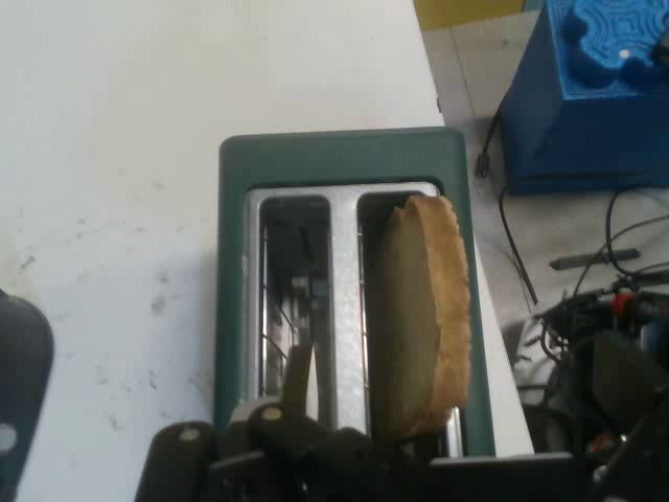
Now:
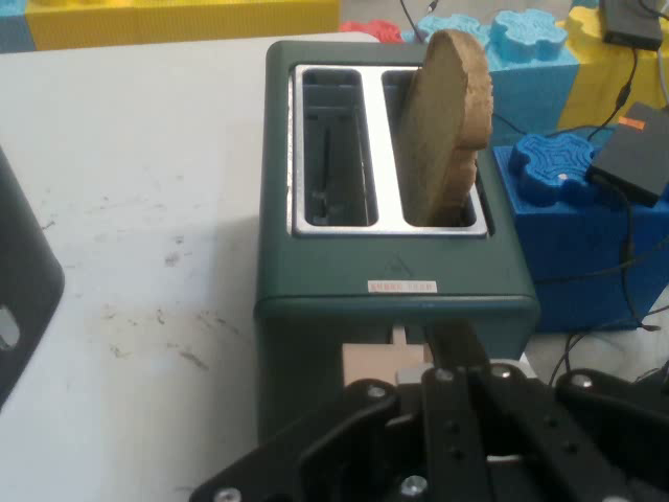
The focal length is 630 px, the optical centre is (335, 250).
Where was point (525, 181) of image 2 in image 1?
[578, 58]
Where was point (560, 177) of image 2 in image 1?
[621, 54]
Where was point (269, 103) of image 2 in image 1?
[222, 256]
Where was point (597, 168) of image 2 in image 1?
[665, 49]
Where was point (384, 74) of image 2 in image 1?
[362, 197]
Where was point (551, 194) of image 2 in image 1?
[608, 75]
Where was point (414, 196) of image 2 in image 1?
[392, 365]
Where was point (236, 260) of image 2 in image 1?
hidden
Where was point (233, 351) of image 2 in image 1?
hidden
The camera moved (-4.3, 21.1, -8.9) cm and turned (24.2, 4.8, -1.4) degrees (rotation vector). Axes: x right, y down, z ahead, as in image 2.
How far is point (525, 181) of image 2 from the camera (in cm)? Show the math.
Same point in image 1: (578, 58)
Lens distortion: small
With the camera's turn undone = (578, 58) rotated by (-24.2, -4.8, 1.4) degrees = (513, 337)
Disparity in y = 337 − 181 = 156 px
Pixels from centre = 337 − 250 = 87 px
Depth = (focal length × move down − pixels from centre × move ahead) / disparity = (630 × 21.1 − 87 × (-8.9)) / 156 = (13293 − (-774.3)) / 156 = 14067.3 / 156 = 90.2 cm
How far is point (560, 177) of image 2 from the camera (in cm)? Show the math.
Same point in image 1: (621, 54)
Lens distortion: small
With the camera's turn undone = (621, 54) rotated by (-24.2, -4.8, 1.4) degrees = (551, 334)
Disparity in y = 334 − 177 = 157 px
Pixels from centre = 334 − 250 = 84 px
Depth = (focal length × move down − pixels from centre × move ahead) / disparity = (630 × 21.1 − 84 × (-8.9)) / 157 = (13293 − (-747.6)) / 157 = 14040.6 / 157 = 89.4 cm
